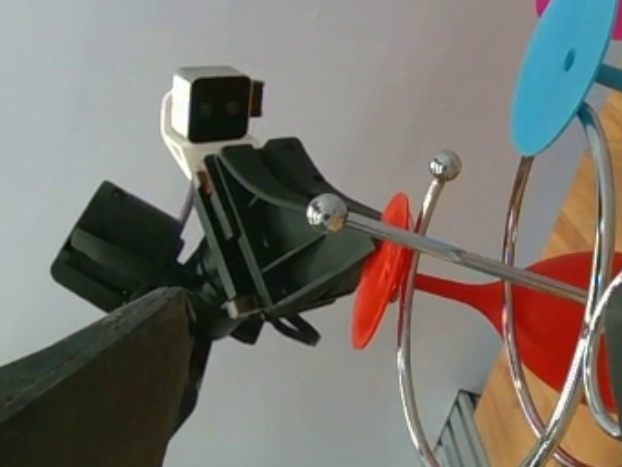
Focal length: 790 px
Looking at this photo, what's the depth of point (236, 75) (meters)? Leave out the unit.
0.481

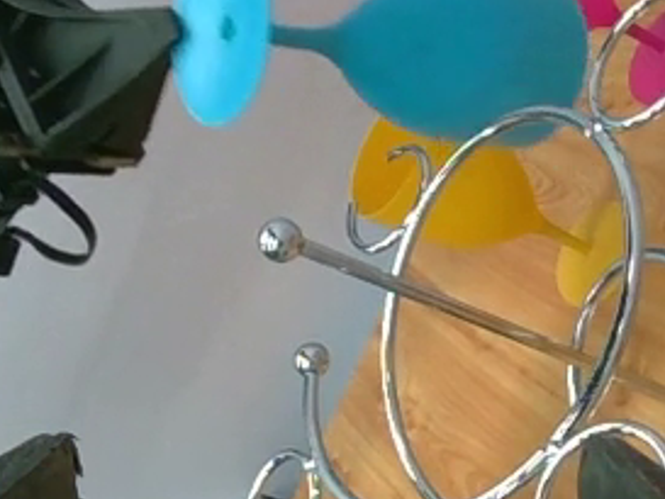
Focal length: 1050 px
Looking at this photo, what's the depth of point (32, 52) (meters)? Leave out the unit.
0.478

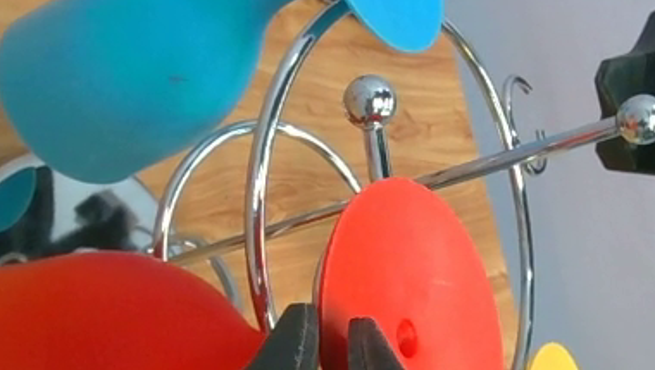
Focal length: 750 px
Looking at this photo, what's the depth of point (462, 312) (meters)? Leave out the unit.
0.187

